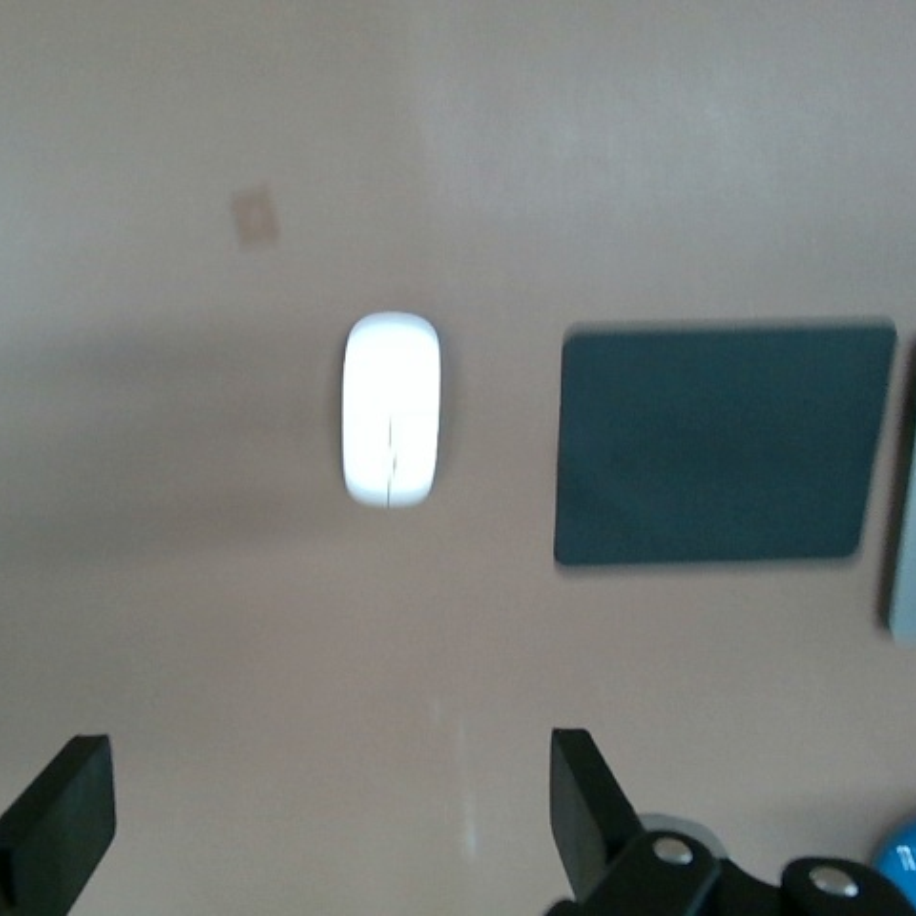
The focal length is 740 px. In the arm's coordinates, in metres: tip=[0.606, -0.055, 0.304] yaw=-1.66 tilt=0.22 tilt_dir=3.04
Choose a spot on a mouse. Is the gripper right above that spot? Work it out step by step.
Mouse: pixel (392, 411)
Spot straight below the gripper: (364, 420)
Offset right in the picture ≈ 0.017 m
Offset up in the picture ≈ 0.005 m
Picture right, in the arm's axes = (cos(yaw), sin(yaw)) = (cos(-1.66), sin(-1.66)) = (-0.089, -0.996)
Picture up, in the arm's axes = (-sin(yaw), cos(yaw)) = (0.996, -0.089)
Move = offset right × picture right + offset up × picture up = 0.017 × (-0.089, -0.996) + 0.005 × (0.996, -0.089) = (0.003, -0.017) m
Goal = tip + move = (0.606, -0.055) + (0.003, -0.017) = (0.609, -0.072) m
Distance to move = √(0.003² + (-0.017)²) = 0.017 m
Lined up (within 0.02 m)? 0.017 < 0.02, so yes
